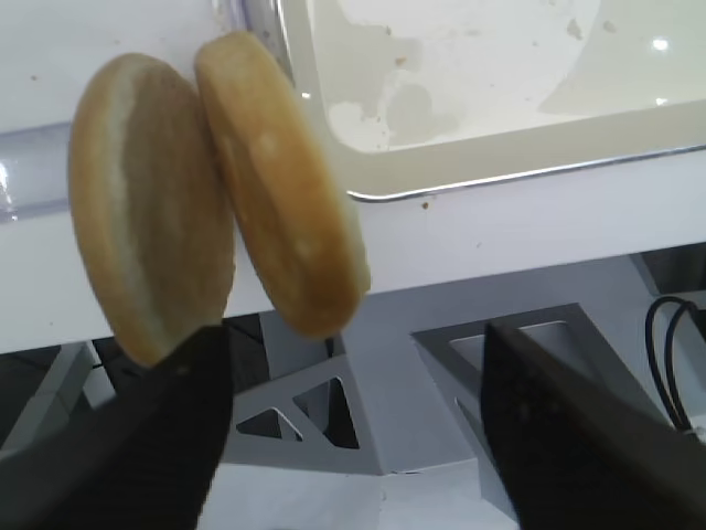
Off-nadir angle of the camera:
33 deg
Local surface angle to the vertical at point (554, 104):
90 deg
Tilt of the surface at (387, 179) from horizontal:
72 deg
